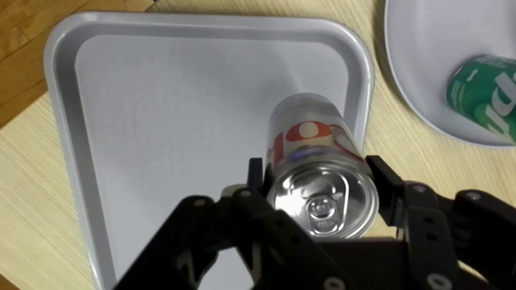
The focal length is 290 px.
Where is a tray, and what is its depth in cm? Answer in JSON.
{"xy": [169, 83], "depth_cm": 28.9}
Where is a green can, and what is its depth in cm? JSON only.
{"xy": [481, 93], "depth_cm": 23.6}
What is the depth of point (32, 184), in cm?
33.9
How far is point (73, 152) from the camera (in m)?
0.304
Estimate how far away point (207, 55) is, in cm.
27.7
